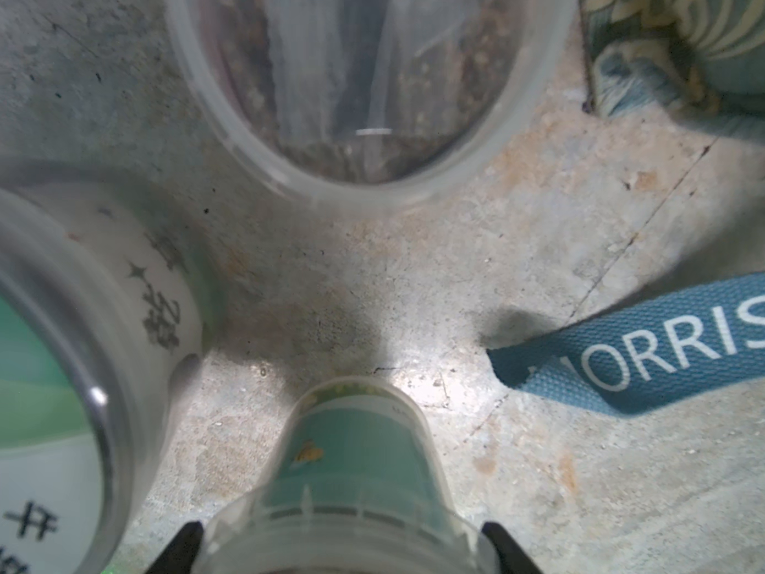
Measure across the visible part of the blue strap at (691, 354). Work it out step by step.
Real span ≈ 3.7 cm
Endpoints: (676, 292), (701, 392)
Apparent span = √((701 − 676)² + (392 − 292)²) = 103 px
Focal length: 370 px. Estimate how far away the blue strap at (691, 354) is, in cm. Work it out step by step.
Depth = focal length × real span ÷ apparent span = 370 × 3.7 ÷ 103 = 13.3 cm
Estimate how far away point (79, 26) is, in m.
0.108
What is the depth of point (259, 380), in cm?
14.9
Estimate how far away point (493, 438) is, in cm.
16.7
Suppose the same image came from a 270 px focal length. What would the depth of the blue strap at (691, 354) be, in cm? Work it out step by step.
Depth = focal length × real span ÷ apparent span = 270 × 3.7 ÷ 103 = 9.7 cm
